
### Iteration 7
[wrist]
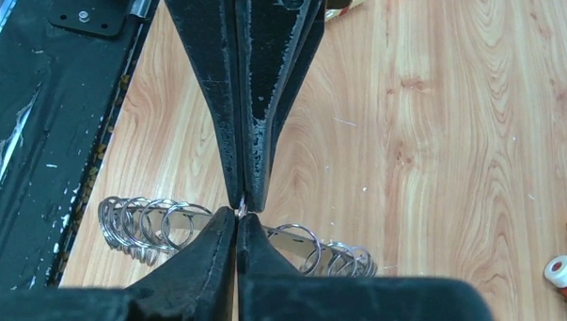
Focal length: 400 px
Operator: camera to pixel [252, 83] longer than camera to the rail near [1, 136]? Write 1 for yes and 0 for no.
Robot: 0
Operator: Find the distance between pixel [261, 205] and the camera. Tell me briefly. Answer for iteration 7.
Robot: Estimated at 142 mm.
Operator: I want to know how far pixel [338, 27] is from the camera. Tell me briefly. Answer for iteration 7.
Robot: Around 454 mm.

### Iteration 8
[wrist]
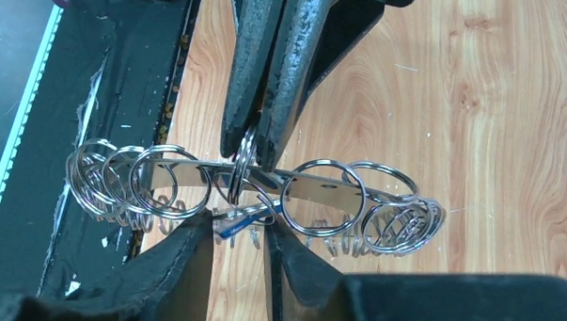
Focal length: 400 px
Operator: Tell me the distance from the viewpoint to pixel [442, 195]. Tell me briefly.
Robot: Maybe 368 mm.

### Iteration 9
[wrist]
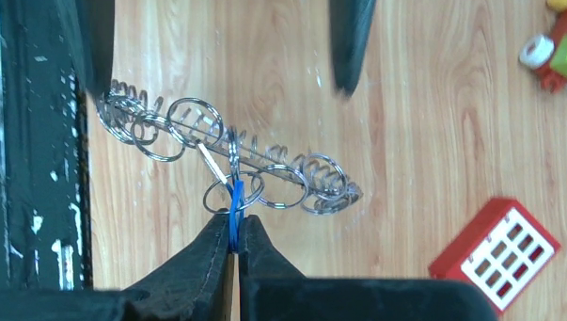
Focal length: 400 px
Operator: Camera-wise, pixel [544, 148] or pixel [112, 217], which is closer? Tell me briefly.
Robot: Pixel [112, 217] is nearer.
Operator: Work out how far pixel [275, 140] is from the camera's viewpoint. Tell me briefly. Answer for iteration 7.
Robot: It's 145 mm away.
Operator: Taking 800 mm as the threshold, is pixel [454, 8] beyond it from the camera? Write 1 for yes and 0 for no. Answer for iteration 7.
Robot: 0
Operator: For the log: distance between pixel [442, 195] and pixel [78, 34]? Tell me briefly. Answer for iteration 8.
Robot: 372 mm
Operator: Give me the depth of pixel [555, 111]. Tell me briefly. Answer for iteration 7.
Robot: It's about 468 mm away.
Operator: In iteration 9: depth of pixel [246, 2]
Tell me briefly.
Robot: It's about 375 mm away.
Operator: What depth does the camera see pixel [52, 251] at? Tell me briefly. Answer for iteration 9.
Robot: Maybe 339 mm.
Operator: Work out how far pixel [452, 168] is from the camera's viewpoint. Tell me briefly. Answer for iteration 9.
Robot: The camera is 400 mm from pixel [452, 168].
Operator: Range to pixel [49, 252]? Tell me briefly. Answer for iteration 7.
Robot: Around 303 mm.
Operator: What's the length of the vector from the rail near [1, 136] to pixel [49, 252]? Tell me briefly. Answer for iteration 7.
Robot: I get 111 mm.
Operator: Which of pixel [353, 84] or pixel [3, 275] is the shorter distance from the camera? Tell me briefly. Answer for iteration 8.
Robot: Should be pixel [3, 275].
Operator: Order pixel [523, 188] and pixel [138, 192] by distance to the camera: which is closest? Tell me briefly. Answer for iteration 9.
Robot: Pixel [138, 192] sits closer.
